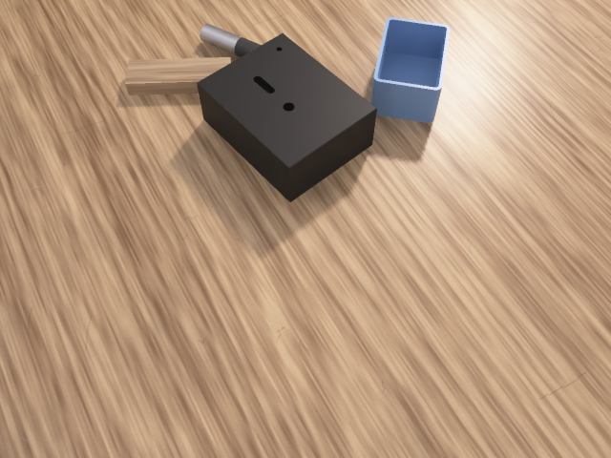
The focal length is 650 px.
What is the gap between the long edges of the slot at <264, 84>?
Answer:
6mm
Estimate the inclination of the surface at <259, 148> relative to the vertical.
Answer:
1°
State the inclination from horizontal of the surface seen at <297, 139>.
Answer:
0°
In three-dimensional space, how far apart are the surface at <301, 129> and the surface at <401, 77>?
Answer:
116mm
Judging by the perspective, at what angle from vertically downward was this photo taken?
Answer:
33°
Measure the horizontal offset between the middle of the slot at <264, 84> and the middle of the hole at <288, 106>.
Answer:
26mm
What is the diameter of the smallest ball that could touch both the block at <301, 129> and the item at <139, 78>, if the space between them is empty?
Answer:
9mm
